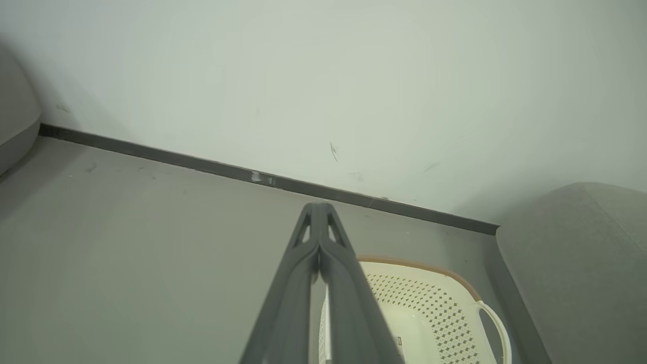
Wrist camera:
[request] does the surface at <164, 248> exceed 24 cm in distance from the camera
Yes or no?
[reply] Yes
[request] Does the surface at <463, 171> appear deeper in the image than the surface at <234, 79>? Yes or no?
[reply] Yes
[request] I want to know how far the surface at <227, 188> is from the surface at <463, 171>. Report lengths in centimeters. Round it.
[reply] 62 cm
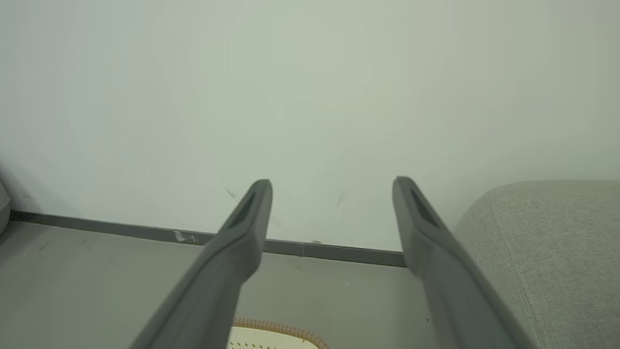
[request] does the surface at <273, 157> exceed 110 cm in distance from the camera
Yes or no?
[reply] No
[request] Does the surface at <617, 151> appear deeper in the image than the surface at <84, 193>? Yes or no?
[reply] No
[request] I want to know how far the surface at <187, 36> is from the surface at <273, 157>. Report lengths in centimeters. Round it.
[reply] 26 cm
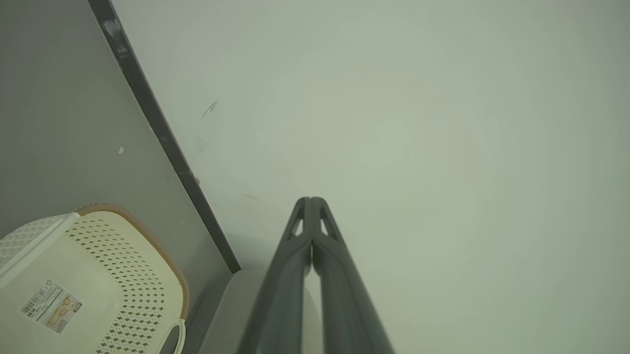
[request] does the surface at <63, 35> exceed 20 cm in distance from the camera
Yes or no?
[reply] Yes
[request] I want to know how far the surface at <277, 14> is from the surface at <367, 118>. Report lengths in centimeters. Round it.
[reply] 26 cm
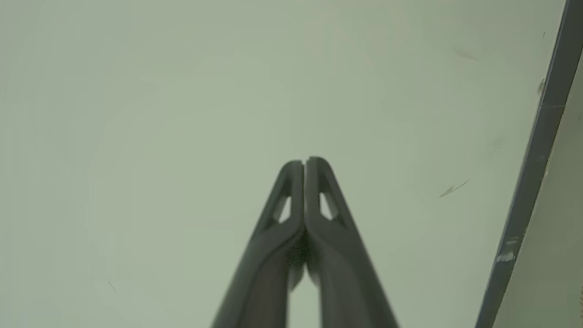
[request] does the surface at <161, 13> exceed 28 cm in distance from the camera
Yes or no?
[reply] Yes
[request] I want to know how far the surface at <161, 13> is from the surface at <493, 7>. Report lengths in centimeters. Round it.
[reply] 42 cm
